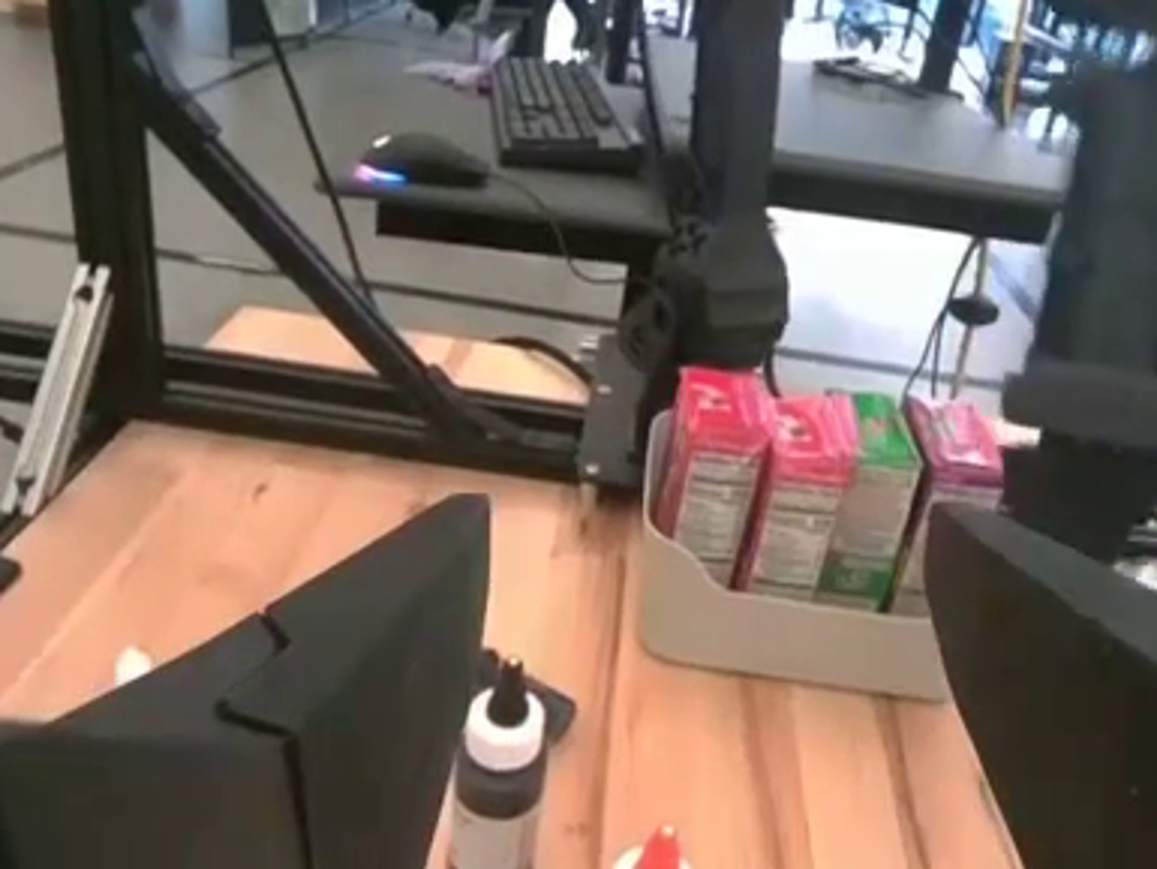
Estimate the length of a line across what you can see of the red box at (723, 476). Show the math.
Real span ≈ 4.6 cm
Edge pixels: (668, 465), (757, 483)
Apparent span = √((757 - 668)² + (483 - 465)²) = 91 px
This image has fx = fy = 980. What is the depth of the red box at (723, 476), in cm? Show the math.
Depth = focal length · real span / apparent span = 980 · 4.6 / 91 = 49.5 cm
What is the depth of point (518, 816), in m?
0.357
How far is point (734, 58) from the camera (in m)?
0.538
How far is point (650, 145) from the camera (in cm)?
108.4
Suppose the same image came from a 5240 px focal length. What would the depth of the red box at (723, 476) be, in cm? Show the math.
Depth = focal length · real span / apparent span = 5240 · 4.6 / 91 = 264.9 cm
